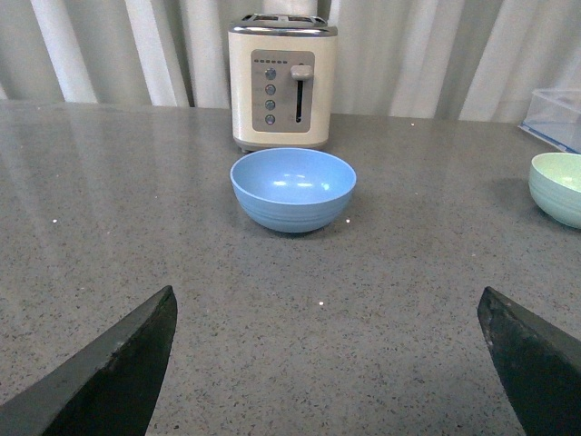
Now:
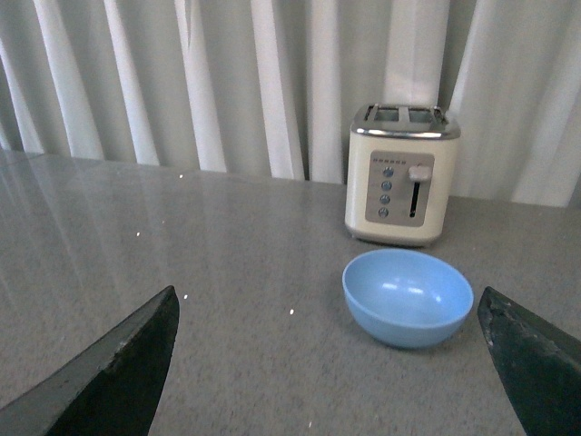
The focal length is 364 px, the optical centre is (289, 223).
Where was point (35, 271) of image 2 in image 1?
out of view
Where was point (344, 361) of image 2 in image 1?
[239, 254]
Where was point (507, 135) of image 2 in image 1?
[382, 50]
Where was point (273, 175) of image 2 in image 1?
[154, 104]
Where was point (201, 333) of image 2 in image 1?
[77, 252]
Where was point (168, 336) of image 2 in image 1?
on the gripper
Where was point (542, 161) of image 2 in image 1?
[412, 74]
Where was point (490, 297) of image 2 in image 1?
on the gripper
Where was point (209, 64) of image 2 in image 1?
out of view
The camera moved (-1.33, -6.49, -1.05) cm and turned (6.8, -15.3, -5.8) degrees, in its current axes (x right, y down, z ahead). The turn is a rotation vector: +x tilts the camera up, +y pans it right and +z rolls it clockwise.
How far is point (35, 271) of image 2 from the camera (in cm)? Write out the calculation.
Same point in image 1: out of view, so can't triangulate
Estimated depth ≈ 49.8 cm
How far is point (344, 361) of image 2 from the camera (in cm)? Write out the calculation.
Same point in image 1: (239, 254)
Lens distortion: small
With the camera's turn undone = (239, 254) rotated by (-6.8, 15.3, 5.8) degrees = (332, 298)
Shift in y = 298 - 361 = -63 px
Pixels from centre = 298 - 223 = 75 px
Depth = (focal length × move down - pixels from centre × move ahead) / shift = (364 × (-6.49) - 75 × (-1.05)) / (-63) = (-2362.36 - (-78.75)) / (-63) = -2283.61 / (-63) = 36.2 cm
